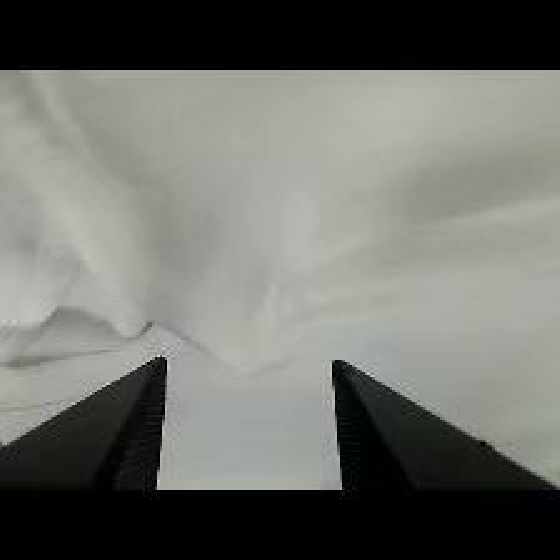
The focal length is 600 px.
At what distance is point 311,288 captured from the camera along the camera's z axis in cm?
21.6

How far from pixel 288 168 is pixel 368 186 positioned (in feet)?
0.091

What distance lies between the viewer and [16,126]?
155mm

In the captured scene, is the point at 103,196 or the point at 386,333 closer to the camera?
the point at 103,196

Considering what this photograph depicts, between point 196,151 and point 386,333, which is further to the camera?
point 386,333

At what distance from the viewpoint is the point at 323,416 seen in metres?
0.279

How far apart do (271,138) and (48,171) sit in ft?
0.206

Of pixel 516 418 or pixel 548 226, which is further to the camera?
pixel 516 418

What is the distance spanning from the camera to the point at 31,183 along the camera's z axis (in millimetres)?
168

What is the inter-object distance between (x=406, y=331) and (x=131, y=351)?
0.110 meters

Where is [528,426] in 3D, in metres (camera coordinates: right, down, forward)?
(0.145, 0.074, 0.326)

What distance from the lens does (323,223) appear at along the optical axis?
0.197 meters

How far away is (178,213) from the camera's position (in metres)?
0.184

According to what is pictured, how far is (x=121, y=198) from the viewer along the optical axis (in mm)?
177

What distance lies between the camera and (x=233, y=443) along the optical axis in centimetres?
28.1

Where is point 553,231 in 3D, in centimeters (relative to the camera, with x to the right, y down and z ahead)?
(10.6, -2.1, 21.8)

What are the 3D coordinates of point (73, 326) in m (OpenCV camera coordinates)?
(-0.066, 0.013, 0.210)

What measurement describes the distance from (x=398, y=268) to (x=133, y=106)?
0.110 metres

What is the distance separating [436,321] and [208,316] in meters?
0.094

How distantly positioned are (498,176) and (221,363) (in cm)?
12.1

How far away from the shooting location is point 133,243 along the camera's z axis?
0.189m
